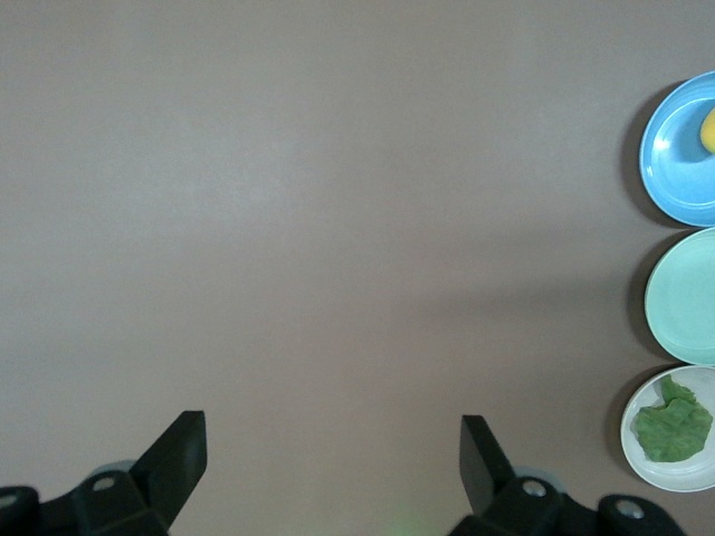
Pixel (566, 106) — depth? About 57.5 centimetres from the camera.
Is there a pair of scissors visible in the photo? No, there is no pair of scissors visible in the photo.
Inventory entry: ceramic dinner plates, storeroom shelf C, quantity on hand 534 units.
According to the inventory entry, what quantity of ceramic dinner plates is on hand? 534 units.
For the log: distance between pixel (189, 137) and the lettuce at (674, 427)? Estimated: 80.8 centimetres.
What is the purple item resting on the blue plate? The item on the blue plate is yellow rather than purple, and it is only partly in view.
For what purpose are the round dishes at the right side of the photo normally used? Serving or holding food.
